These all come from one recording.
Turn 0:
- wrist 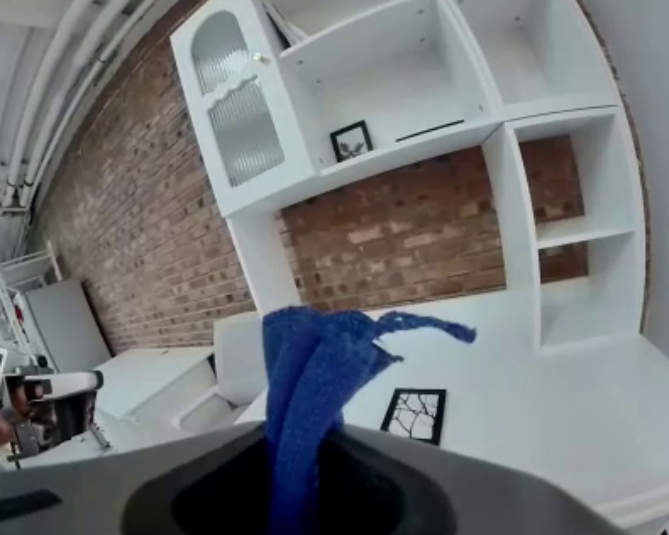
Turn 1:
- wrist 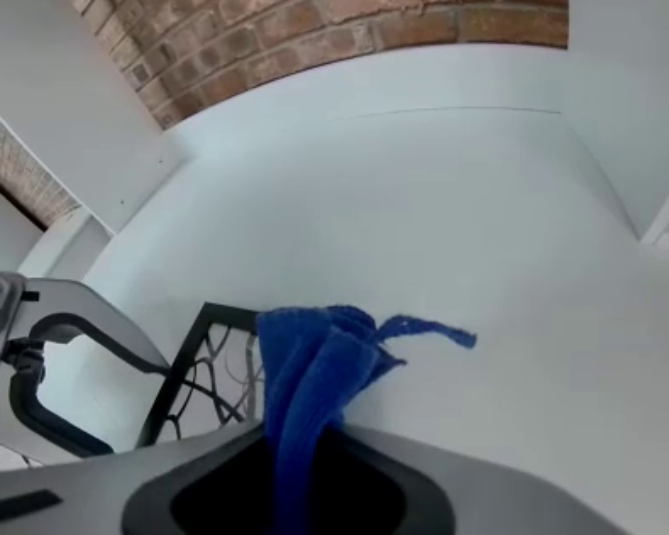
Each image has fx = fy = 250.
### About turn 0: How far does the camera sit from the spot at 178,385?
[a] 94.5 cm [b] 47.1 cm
[a] 94.5 cm

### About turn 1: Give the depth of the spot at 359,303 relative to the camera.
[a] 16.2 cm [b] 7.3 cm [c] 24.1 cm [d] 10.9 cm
[a] 16.2 cm

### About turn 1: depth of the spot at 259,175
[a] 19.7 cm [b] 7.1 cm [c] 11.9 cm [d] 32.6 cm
[d] 32.6 cm

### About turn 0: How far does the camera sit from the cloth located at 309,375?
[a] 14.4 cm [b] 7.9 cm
[b] 7.9 cm

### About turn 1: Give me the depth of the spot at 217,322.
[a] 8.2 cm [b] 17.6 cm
[b] 17.6 cm

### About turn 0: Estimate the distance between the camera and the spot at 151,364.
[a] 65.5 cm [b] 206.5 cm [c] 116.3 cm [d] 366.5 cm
[c] 116.3 cm

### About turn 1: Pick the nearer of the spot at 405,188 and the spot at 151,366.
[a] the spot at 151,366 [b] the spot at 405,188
[a] the spot at 151,366

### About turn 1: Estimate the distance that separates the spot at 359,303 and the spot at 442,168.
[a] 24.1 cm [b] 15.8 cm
[b] 15.8 cm

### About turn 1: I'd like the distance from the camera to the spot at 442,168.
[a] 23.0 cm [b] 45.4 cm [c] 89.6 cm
[a] 23.0 cm

